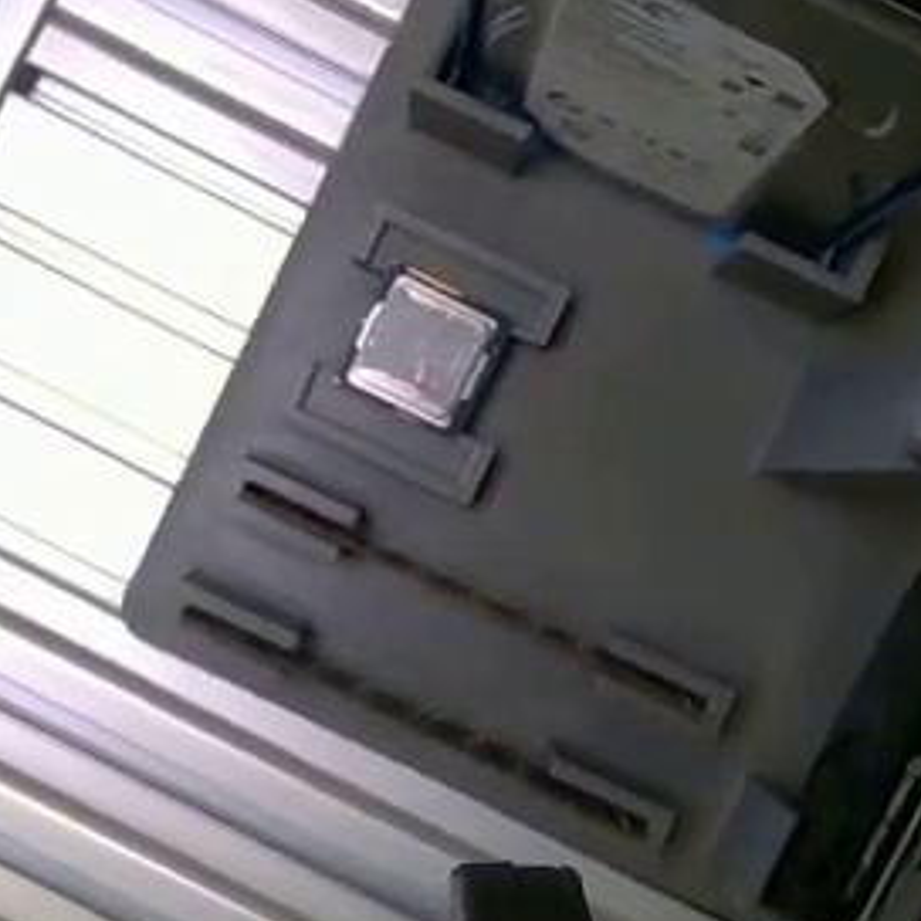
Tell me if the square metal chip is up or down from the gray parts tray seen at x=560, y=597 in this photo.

up

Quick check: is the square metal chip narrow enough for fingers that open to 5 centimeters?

yep

